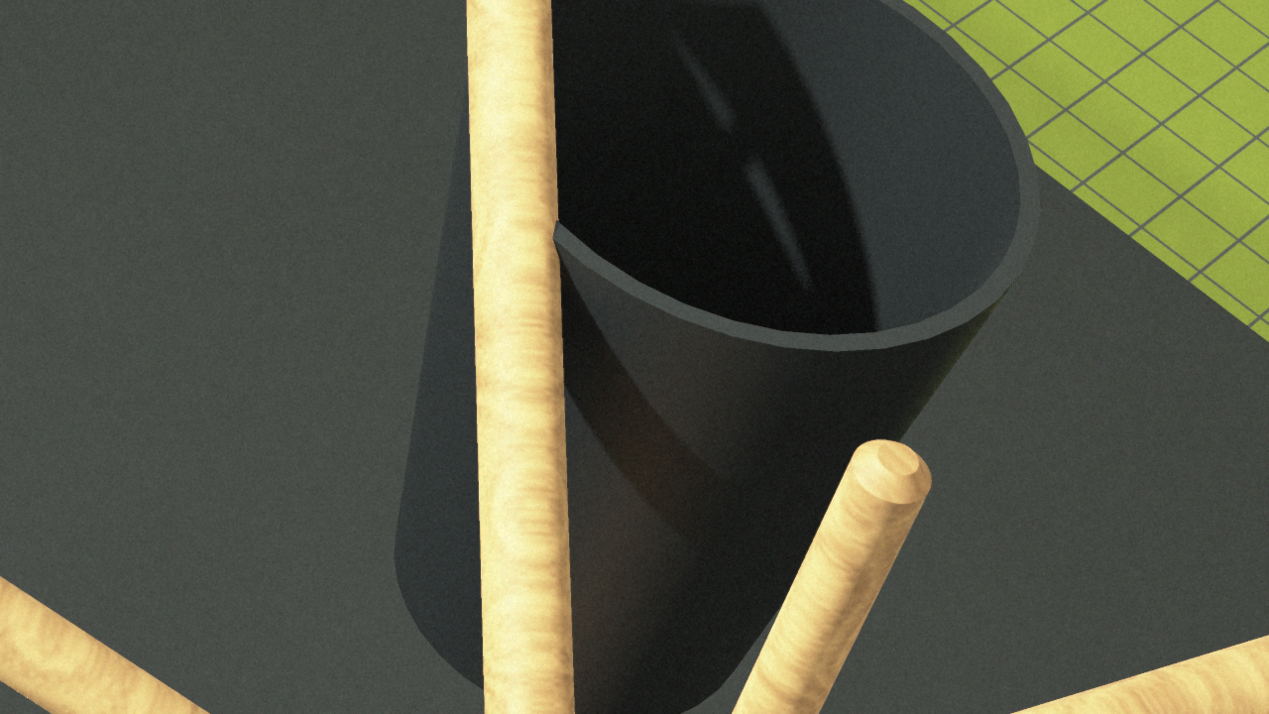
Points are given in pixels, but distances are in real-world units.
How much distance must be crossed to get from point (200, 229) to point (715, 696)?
0.570 feet

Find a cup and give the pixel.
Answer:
(740, 220)

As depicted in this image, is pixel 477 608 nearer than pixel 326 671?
Yes

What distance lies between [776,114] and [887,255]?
0.028 meters

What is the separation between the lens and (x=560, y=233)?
1.664ft

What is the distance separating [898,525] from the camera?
0.373 metres

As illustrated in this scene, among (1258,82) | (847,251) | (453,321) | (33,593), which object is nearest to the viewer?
(453,321)

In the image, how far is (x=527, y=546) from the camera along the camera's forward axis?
490 millimetres

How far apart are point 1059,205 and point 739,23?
1.459 feet

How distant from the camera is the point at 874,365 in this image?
512 millimetres

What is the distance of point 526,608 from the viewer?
1.600 ft

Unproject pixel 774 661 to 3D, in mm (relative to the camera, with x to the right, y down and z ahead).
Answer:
(15, 32, 391)

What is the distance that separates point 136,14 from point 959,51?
43.7 cm

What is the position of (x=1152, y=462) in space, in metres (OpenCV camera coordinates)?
(0.130, 0.027, 0.944)

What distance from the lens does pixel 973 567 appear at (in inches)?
35.51

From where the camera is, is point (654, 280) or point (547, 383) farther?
point (654, 280)

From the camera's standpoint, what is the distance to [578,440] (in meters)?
0.529

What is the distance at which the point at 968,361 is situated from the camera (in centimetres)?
95.1
